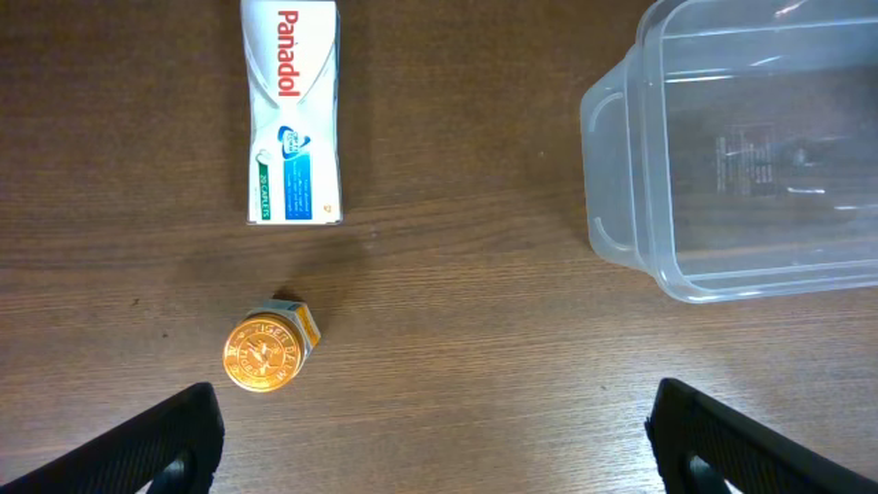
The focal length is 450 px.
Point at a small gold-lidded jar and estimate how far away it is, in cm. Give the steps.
Location: (272, 340)
Endpoints: (244, 320), (299, 370)
Apparent size = √((299 - 244)² + (370 - 320)²) = 74 px
Real size ≈ 3.7 cm
Distance from the camera = focal length × real size / apparent size = 450 × 3.7 / 74 = 22.5 cm
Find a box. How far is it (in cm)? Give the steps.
Location: (291, 28)
Endpoints: (251, 112), (335, 111)
Apparent size = √((335 - 251)² + (112 - 111)²) = 84 px
Real size ≈ 4.4 cm
Distance from the camera = focal length × real size / apparent size = 450 × 4.4 / 84 = 23.6 cm
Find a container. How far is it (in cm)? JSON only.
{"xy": [730, 115], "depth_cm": 29.2}
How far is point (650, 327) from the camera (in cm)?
29.6
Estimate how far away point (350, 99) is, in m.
0.272
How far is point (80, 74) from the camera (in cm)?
25.8
